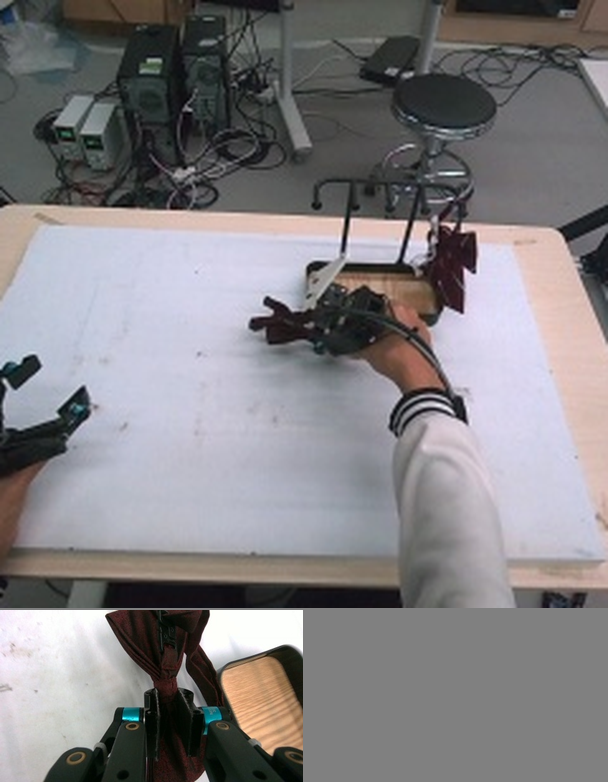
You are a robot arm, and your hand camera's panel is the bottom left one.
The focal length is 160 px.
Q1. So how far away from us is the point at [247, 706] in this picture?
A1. Approximately 14.8 centimeters.

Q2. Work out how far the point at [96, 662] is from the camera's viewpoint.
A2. Approximately 13.5 centimeters.

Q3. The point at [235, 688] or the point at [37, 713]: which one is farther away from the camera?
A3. The point at [235, 688].

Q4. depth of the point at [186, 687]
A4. Approximately 14.2 centimeters.

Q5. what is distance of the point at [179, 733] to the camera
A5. Approximately 9.4 centimeters.

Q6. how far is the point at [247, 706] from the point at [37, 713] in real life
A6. Approximately 18.2 centimeters.

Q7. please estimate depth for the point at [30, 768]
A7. Approximately 11.1 centimeters.

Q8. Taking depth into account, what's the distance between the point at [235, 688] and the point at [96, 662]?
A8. Approximately 13.2 centimeters.

